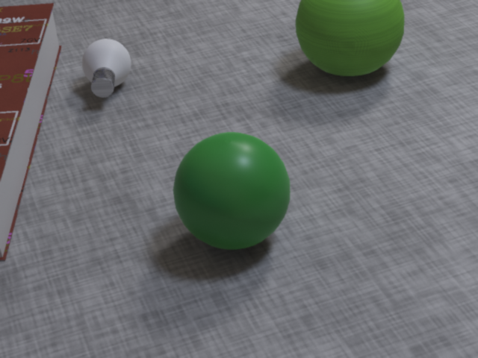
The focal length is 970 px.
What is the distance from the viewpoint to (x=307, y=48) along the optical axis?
0.593 meters

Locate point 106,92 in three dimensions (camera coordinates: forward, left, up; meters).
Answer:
(0.588, 0.081, 0.053)

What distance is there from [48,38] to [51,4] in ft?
0.105

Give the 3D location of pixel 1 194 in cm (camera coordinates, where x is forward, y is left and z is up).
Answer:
(48.6, 12.0, -0.8)

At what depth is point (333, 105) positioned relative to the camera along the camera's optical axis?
58.3cm

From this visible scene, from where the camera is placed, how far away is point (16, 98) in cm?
54.7

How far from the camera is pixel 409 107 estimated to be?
0.577 m

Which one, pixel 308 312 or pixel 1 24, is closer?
pixel 308 312

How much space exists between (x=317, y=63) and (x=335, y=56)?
1.8 centimetres

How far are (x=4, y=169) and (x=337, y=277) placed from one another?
0.179 m

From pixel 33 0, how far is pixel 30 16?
108 millimetres

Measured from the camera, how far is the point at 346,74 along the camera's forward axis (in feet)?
1.956

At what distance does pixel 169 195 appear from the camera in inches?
20.35

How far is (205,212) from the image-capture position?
0.444 meters

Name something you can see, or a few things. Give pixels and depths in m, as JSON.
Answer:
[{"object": "bulb", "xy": [106, 66], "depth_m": 0.595}]

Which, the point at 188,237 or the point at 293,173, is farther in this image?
the point at 293,173

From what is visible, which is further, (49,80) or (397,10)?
(49,80)

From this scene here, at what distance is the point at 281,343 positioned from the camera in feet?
1.380
